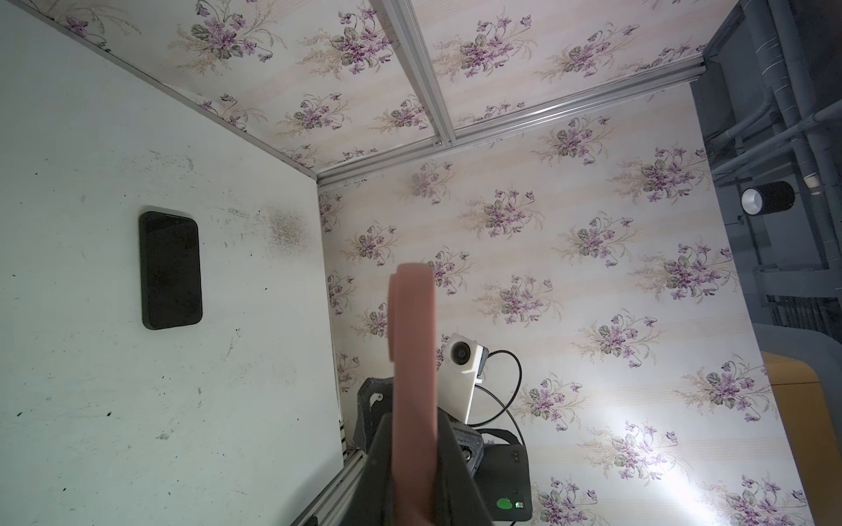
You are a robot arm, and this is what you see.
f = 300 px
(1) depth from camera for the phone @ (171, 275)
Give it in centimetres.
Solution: 41.9 cm from the camera.
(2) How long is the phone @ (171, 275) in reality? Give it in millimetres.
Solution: It's about 150 mm long.
